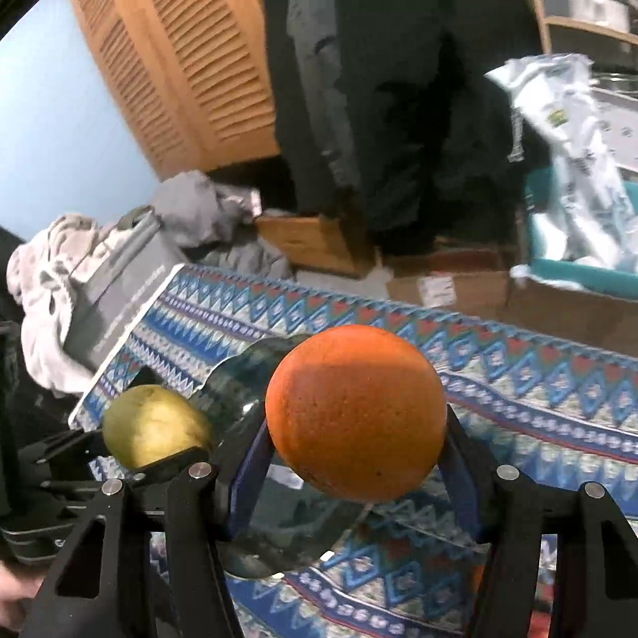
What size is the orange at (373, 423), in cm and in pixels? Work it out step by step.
Physical size ~ 6.0 cm
Edge pixels: (281, 361), (435, 464)
Apparent size = sqrt((435 - 281)**2 + (464 - 361)**2) = 185 px
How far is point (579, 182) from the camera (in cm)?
33.9
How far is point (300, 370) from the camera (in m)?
0.097
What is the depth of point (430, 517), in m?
0.208
